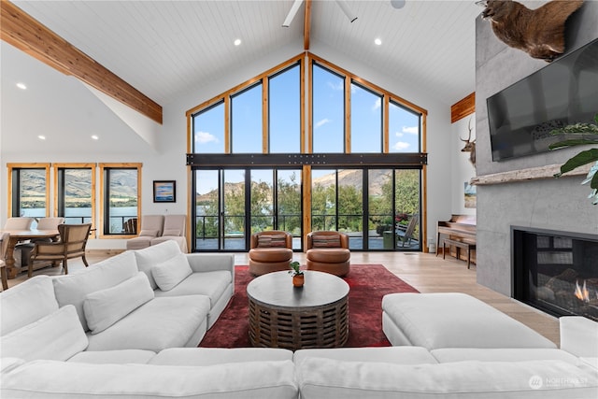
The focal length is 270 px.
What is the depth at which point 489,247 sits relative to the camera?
3.85 meters

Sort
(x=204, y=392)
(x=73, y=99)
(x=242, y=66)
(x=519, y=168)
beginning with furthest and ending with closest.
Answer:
(x=242, y=66) → (x=73, y=99) → (x=519, y=168) → (x=204, y=392)

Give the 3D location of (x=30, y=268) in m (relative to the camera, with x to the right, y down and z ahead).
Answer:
(-4.48, 1.15, 4.58)

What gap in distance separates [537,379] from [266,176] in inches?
251

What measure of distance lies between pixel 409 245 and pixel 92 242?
785 centimetres

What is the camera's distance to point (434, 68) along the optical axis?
5.77m

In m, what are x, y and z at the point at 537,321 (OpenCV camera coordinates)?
(2.54, 1.30, 2.92)

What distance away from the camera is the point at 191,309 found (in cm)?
225

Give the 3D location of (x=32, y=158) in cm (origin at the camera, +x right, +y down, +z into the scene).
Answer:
(-656, -101, 675)

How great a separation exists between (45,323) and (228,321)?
5.54ft

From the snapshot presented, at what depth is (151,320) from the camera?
1977 mm

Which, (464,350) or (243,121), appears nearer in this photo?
(464,350)

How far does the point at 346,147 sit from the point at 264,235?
10.4ft

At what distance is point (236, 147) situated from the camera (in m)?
6.89

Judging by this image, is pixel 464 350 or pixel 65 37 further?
pixel 65 37

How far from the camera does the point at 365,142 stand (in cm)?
688

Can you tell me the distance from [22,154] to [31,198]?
1.09m

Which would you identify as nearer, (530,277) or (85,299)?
(85,299)

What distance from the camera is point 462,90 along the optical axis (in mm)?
6004

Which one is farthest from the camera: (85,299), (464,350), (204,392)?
(85,299)

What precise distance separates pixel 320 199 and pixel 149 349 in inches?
215

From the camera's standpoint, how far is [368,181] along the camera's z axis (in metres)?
6.85

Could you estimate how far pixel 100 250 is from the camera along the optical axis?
6.70 metres
